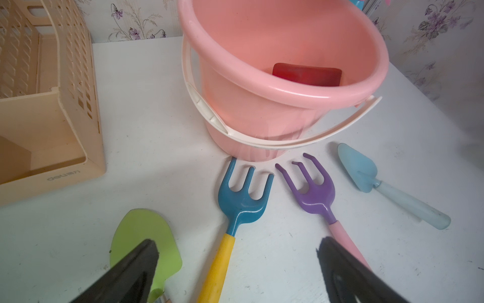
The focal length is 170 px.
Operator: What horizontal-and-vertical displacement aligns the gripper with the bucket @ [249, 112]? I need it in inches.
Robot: Right by 0.4 in, up by 1.7 in
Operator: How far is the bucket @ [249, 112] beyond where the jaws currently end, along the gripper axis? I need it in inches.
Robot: 4.1 in
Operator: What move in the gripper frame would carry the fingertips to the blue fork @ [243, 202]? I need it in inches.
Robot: Right by 0.3 in, down by 3.2 in, forward by 4.7 in
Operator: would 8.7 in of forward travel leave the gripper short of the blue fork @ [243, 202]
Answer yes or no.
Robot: No
